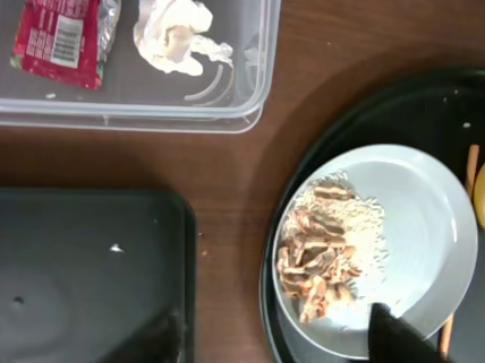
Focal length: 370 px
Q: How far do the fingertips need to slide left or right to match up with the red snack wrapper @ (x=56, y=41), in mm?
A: left by 147 mm
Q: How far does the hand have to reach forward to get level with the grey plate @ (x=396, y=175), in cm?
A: around 22.4 cm
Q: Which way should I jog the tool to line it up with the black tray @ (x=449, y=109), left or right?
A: right
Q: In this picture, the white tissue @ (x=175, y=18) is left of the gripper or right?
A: left
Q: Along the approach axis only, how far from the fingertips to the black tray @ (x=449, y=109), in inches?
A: around 10.1 in
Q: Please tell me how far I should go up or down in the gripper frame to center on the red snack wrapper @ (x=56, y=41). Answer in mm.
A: up by 57 mm
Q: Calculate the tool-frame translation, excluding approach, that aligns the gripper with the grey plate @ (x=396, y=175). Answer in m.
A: right by 0.103 m, then down by 0.054 m
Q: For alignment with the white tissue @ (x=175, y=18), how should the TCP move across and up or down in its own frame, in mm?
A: left by 68 mm, then up by 70 mm
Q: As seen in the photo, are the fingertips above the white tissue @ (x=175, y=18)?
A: no
